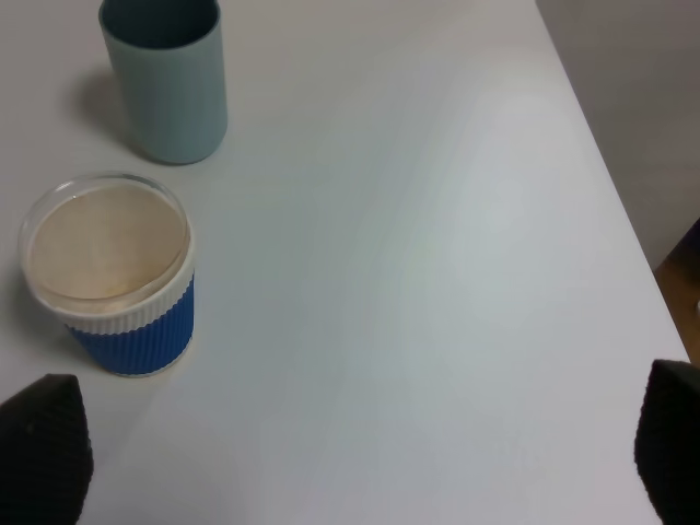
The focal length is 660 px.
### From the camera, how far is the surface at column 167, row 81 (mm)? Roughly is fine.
383 mm.

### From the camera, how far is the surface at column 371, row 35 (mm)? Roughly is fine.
569 mm.

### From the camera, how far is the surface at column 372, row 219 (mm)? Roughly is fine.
444 mm.

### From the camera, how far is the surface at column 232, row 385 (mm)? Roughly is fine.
359 mm.

